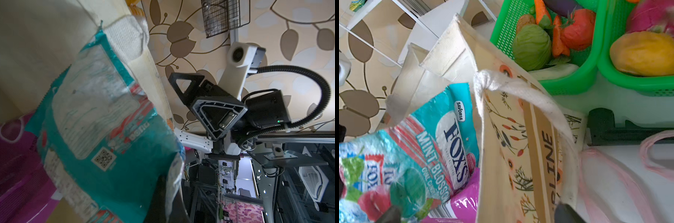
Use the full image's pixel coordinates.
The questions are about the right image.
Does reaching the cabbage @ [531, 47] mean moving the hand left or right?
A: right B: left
A
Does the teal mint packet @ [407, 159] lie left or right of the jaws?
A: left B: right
A
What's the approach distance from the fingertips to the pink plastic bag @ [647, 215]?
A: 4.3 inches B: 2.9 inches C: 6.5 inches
A
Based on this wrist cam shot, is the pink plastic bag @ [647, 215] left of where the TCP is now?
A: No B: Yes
A
